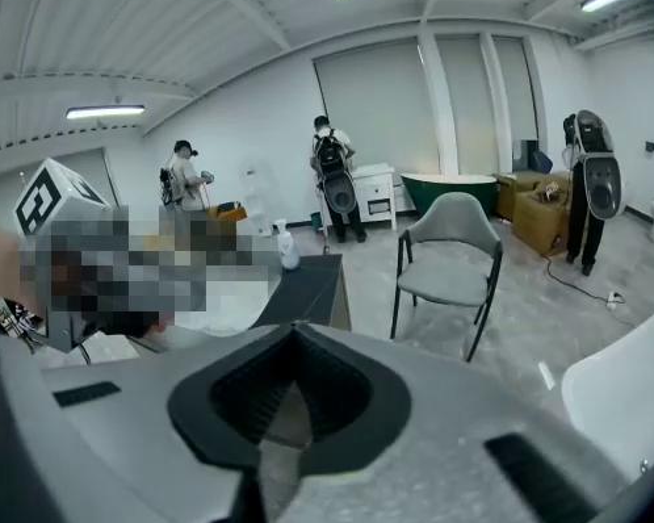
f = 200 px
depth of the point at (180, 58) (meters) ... 1.31
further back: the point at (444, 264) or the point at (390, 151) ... point at (390, 151)
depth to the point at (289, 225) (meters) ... 3.46
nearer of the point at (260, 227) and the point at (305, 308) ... point at (305, 308)
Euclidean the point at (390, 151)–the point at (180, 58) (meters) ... 3.32
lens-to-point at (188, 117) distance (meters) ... 2.63
